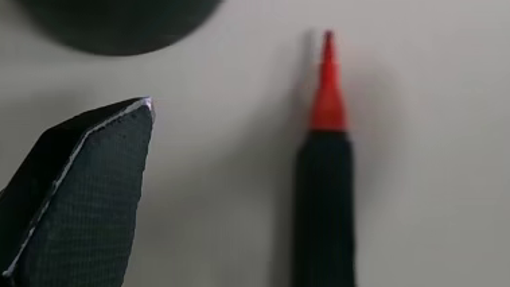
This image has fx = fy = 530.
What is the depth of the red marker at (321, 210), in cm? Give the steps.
True span ~ 1.4 cm
Opposite edges: (292, 210), (353, 210)
Span in the image = 353 - 292 = 61 px
Depth = focal length * true span / span in the image = 530 * 1.4 / 61 = 12.2 cm
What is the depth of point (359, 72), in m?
0.140
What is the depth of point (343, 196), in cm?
12.1
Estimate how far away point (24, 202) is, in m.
0.064
